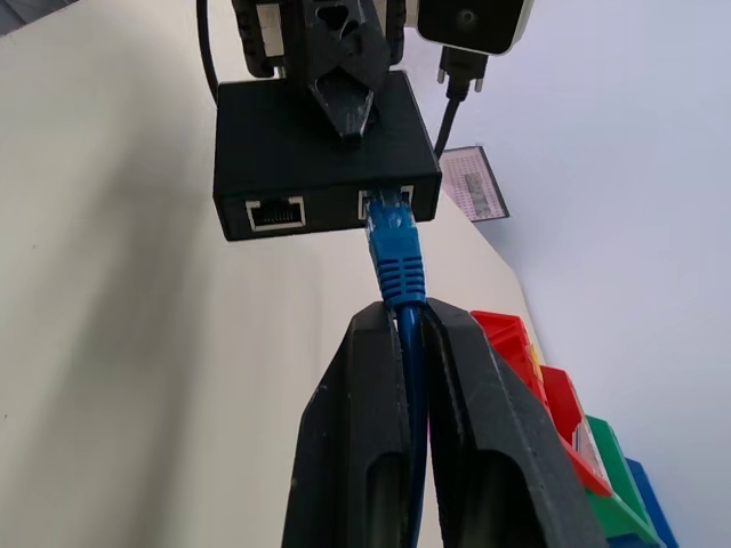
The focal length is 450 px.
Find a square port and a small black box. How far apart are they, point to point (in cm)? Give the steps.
Square port: pixel (272, 214), depth ≈ 11.4 cm
Small black box: pixel (288, 177), depth ≈ 10.7 cm
Offset across the image ≈ 0.9 cm
Depth offset = 11.4 − 10.7 = 0.7 cm
Straight-line distance = √(offset across the image² + depth offset²) = √(0.9² + 0.7²) = 1.1 cm
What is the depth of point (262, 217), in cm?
11.4
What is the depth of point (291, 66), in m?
0.121
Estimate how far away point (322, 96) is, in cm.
11.0
